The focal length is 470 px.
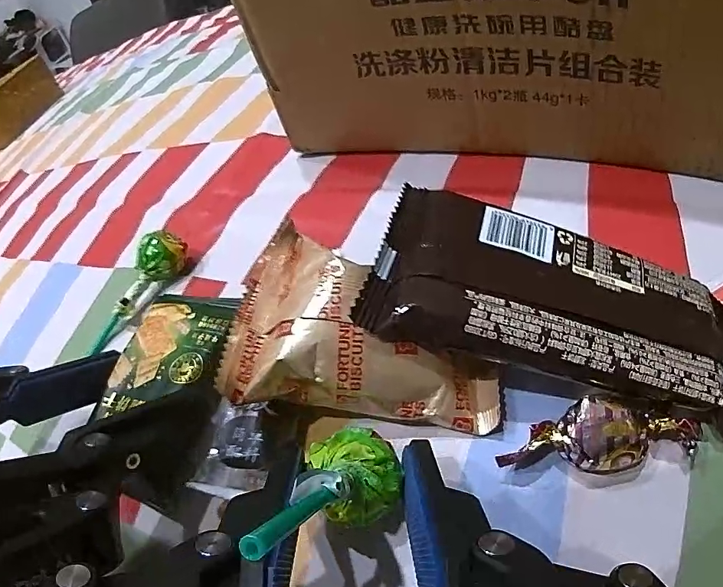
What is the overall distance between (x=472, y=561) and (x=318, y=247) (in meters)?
0.109

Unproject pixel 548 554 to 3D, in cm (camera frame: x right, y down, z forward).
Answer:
(5.2, 7.0, 10.7)

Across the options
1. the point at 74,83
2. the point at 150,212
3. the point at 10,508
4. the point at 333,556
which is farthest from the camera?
the point at 74,83

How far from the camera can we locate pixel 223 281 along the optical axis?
0.207 m

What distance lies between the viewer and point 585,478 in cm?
11.8

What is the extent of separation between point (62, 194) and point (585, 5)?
0.392 meters

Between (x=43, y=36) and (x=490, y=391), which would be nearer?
(x=490, y=391)

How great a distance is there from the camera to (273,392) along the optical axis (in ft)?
0.430

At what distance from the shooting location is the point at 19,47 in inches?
59.45

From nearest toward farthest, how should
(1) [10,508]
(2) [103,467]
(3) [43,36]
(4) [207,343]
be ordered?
(1) [10,508] → (2) [103,467] → (4) [207,343] → (3) [43,36]

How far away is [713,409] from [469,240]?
90mm

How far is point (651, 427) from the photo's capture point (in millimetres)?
109

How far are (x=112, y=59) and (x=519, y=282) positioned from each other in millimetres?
849

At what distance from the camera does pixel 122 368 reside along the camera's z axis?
0.160 meters

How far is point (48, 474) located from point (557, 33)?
0.220m

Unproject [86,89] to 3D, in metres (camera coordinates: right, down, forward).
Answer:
(-0.418, -0.323, 0.589)

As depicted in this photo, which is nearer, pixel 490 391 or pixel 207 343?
pixel 490 391

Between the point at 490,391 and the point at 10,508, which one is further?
the point at 490,391

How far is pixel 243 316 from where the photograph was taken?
0.145 m

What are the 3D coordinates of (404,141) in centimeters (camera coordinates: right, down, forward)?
(2.1, -7.6, 22.8)

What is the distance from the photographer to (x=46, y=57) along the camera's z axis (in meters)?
1.615

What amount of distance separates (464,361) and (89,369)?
0.136 m

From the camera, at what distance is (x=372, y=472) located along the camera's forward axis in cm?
11.0
